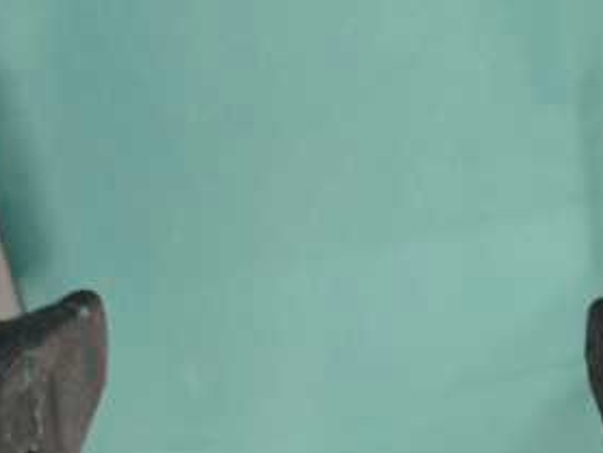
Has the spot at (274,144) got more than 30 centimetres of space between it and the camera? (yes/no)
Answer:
yes
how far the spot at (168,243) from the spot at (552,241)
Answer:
12.3 centimetres
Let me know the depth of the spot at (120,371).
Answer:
45.0 centimetres
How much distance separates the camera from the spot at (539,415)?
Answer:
47.3 centimetres
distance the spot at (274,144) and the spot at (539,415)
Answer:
13.7 centimetres
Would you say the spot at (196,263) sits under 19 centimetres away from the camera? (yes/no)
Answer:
no
